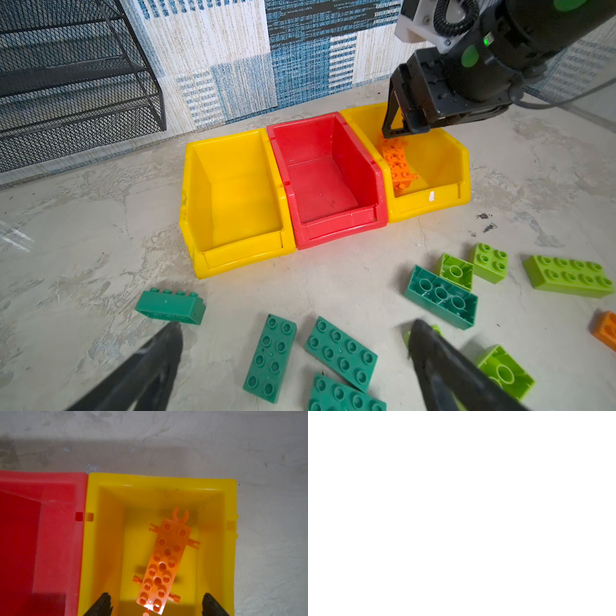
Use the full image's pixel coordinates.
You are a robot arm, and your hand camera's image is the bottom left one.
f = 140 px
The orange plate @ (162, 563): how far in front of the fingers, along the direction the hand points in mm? 53
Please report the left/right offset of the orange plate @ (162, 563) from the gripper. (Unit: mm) 9 to the right
